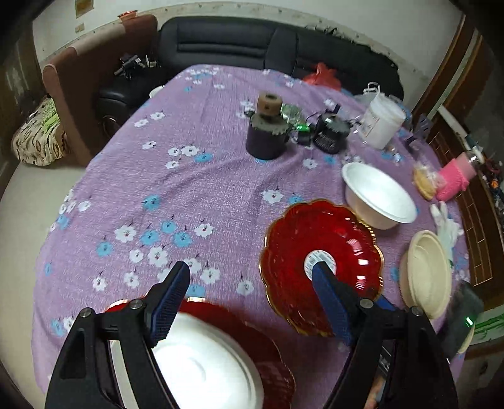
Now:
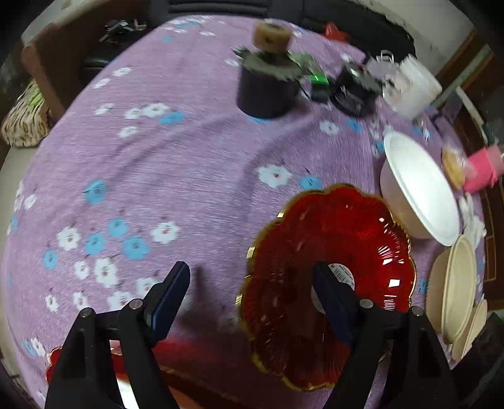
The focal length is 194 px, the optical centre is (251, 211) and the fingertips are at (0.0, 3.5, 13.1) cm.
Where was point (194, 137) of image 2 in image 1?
[220, 172]
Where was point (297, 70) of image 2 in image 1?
[286, 126]
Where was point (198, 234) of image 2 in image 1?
[226, 231]
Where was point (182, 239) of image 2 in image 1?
[215, 234]
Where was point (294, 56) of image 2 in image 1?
[285, 111]
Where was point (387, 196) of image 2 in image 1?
[352, 205]
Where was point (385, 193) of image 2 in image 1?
[350, 204]
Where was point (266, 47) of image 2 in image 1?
[265, 111]
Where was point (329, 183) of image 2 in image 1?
[309, 200]
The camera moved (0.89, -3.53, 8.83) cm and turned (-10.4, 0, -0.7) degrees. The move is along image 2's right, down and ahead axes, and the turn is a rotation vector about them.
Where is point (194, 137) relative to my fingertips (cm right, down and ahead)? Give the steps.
In image 1: (220, 172)
Lens distortion: too large to triangulate
Estimated depth ≈ 15.8 cm
Right of the camera ≈ -5.0 cm
Down from the camera ≈ -6.6 cm
Offset = (right, down, depth) - fingertips = (-5.0, -6.6, 15.8) - (0.0, 3.5, 13.1) = (-5.0, -10.1, 2.7) cm
If I closed now, would that point be between the fingertips? no
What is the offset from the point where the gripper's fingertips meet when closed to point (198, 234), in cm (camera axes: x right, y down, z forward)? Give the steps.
In image 1: (226, 231)
Lens distortion: small
Without the rotation = (226, 231) rotated by (10.4, 0, 0.7) degrees = (226, 195)
Parallax in y = 195 - 234 = -39 px
Pixels from centre = 195 - 211 = -16 px
Depth = (focal length · move down - pixels from centre · move ahead) / parallax = (194 · (-3.53) - (-16) · 8.83) / (-39) = (-684.82 - (-141.28)) / (-39) = -543.54 / (-39) = 13.9 cm
Right of the camera = (x - centre x) · depth / focal length = (198 - 251) · 13.9 / 194 = -3.8 cm
Down from the camera = (y - centre y) · depth / focal length = (234 - 211) · 13.9 / 194 = 1.6 cm
Offset = (right, down, depth) - fingertips = (-3.8, 1.6, 13.9) - (0.0, 3.5, 13.1) = (-3.8, -1.9, 0.8) cm
If I closed now, would that point be between the fingertips? maybe
